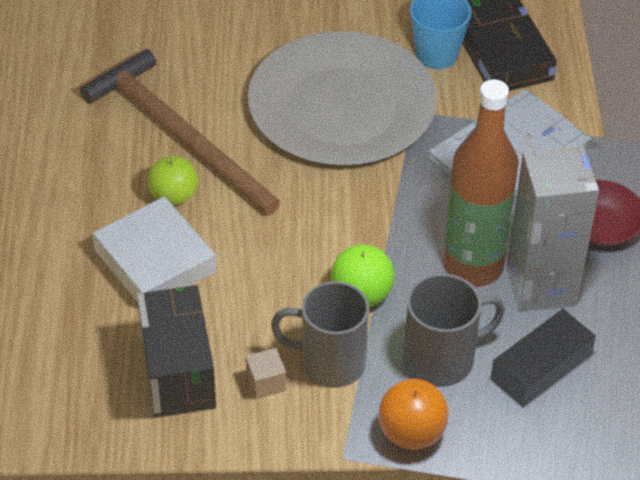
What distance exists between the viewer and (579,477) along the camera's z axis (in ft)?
6.466

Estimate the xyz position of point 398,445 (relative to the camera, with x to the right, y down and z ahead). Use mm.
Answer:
(88, 231, 1969)

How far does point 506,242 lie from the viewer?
2116 mm

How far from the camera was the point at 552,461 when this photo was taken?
78.12 inches

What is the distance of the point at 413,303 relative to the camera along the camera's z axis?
79.97 inches

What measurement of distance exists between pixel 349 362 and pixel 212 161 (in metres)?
0.379

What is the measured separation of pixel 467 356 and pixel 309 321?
0.192m

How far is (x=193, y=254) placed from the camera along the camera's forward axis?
2.133 meters

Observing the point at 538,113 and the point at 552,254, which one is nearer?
the point at 552,254

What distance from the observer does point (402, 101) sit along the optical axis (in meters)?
2.345

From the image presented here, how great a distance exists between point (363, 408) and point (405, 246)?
25.2 cm

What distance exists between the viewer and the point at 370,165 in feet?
7.475

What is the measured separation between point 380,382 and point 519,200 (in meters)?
0.268

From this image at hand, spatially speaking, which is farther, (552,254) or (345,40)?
(345,40)

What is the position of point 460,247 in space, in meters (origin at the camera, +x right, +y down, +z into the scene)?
(0.168, 0.009, 2.102)

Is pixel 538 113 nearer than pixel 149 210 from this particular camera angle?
No

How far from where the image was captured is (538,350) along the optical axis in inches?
80.16
